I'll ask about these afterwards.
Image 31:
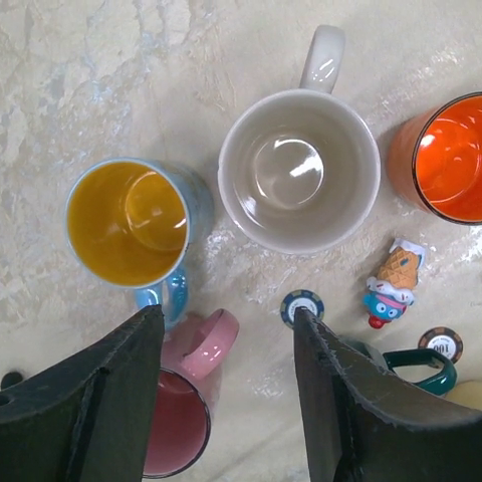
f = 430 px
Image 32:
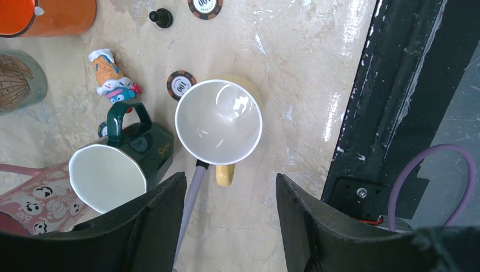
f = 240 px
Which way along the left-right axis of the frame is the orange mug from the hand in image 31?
right
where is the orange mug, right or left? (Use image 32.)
left
